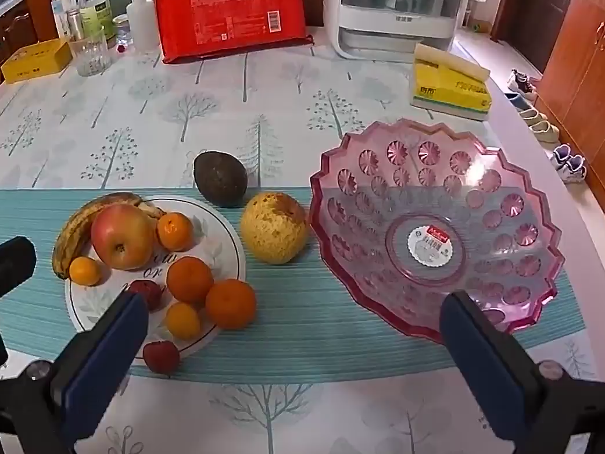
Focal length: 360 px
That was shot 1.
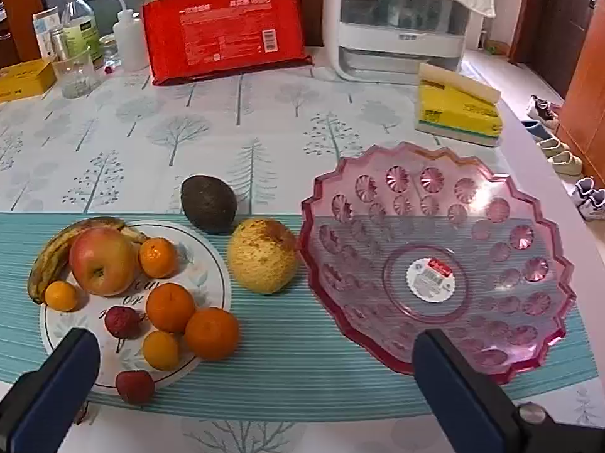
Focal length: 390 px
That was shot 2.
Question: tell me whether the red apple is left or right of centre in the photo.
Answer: left

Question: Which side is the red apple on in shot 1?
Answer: left

